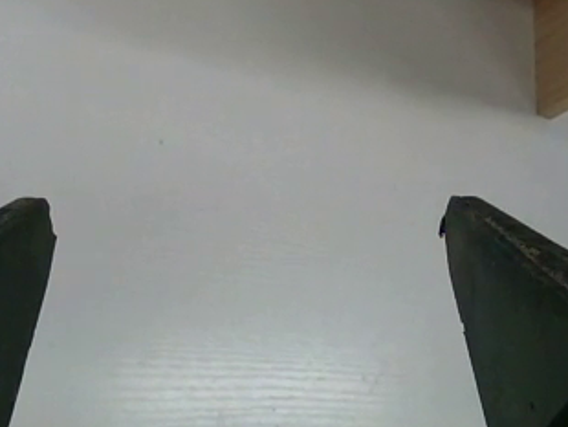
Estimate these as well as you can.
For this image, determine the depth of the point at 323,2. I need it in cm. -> 50.3
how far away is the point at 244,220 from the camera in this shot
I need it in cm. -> 42.2
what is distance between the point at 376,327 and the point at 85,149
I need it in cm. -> 20.0
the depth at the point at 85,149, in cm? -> 39.1
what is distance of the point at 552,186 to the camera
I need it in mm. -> 548
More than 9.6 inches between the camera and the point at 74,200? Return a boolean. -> True
